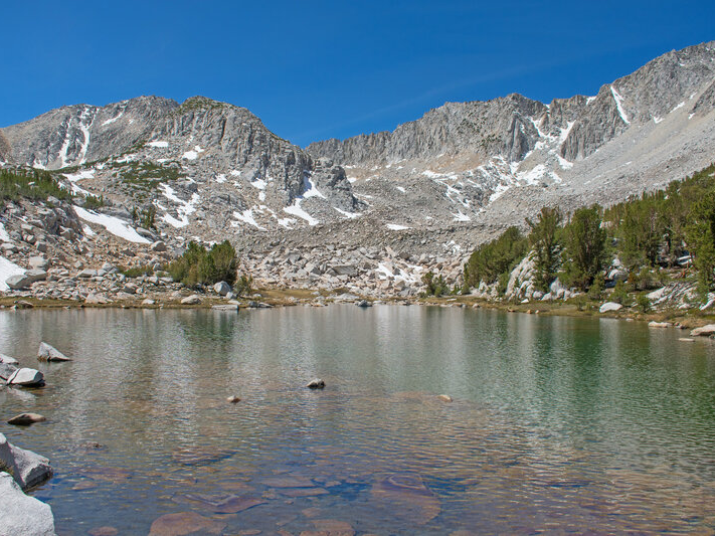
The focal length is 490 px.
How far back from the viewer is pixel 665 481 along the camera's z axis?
13761 mm

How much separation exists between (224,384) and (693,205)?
219ft

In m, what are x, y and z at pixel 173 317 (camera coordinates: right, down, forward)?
(-23.86, 6.41, 62.47)

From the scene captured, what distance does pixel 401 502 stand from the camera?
12110 millimetres

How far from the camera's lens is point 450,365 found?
3232cm

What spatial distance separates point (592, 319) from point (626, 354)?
104ft

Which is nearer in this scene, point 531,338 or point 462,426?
point 462,426

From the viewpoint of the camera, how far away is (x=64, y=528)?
1039 centimetres

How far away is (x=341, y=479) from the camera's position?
13547mm

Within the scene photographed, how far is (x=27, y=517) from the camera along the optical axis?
802 cm

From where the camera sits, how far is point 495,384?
2670 cm

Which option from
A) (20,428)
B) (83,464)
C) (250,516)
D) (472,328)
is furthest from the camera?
(472,328)

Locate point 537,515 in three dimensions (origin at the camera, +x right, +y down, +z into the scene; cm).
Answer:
(426, 586, 1155)

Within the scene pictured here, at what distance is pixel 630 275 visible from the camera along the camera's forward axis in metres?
75.4

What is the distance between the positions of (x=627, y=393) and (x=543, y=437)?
9.72 metres

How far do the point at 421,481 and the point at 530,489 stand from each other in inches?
114

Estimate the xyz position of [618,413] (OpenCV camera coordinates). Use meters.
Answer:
(11.26, 6.29, 21.08)

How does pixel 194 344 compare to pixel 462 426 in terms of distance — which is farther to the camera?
pixel 194 344

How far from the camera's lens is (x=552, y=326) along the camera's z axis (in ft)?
189

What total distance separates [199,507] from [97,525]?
86.0 inches

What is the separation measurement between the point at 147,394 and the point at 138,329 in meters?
27.8

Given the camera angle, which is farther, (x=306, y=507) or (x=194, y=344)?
(x=194, y=344)

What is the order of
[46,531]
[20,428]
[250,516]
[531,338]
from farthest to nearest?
[531,338] → [20,428] → [250,516] → [46,531]
